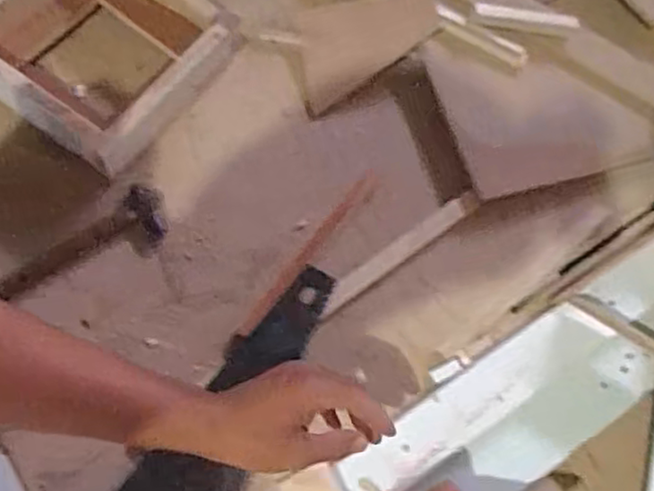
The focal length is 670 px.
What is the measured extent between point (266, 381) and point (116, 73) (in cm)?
42.4

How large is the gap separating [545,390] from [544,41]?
39.6 centimetres

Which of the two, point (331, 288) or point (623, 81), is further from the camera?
point (623, 81)

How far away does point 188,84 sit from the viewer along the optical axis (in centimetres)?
70.6

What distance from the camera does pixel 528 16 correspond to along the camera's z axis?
2.617 ft

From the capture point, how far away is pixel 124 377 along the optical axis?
1.523ft

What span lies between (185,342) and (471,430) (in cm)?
28.8

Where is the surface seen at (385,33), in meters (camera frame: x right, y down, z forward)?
(0.067, -0.247, 0.782)

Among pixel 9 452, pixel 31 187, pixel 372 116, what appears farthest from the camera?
pixel 372 116

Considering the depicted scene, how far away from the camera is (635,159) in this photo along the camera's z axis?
31.45 inches

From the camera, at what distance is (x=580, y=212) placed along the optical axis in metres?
0.766

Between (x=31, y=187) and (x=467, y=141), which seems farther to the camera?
(x=467, y=141)

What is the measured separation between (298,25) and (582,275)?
1.386ft

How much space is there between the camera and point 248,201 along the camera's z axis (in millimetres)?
725

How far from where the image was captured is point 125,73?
742 millimetres

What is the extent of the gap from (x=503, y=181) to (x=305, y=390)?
0.368 m

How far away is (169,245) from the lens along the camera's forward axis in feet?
2.291

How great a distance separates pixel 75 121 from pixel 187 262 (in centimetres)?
18.5

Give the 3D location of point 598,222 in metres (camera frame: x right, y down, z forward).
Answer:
(0.292, -0.026, 0.769)

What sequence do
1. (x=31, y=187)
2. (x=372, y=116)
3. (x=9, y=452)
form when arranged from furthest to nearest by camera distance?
(x=372, y=116) > (x=31, y=187) > (x=9, y=452)

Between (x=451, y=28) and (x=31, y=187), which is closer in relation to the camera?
(x=31, y=187)

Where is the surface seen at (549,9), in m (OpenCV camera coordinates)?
(0.258, -0.277, 0.806)

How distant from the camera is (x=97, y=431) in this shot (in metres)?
0.455
